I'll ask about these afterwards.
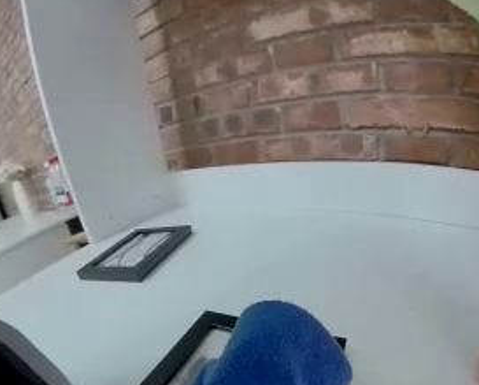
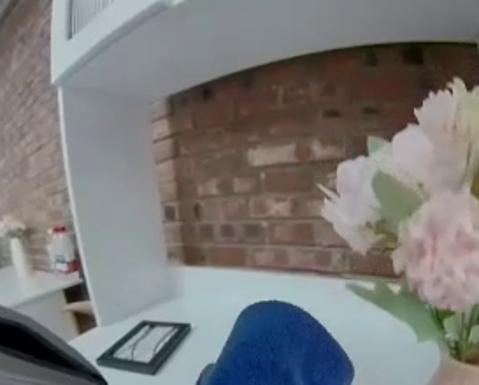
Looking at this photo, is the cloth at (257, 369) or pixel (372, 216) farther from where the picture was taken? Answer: pixel (372, 216)
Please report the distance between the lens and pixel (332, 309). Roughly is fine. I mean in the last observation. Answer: ~47 cm
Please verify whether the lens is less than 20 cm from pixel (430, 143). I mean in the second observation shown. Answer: yes
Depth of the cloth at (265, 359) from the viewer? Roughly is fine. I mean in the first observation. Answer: ~8 cm
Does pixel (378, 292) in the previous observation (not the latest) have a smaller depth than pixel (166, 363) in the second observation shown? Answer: yes
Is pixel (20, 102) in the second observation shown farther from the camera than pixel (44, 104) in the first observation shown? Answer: yes
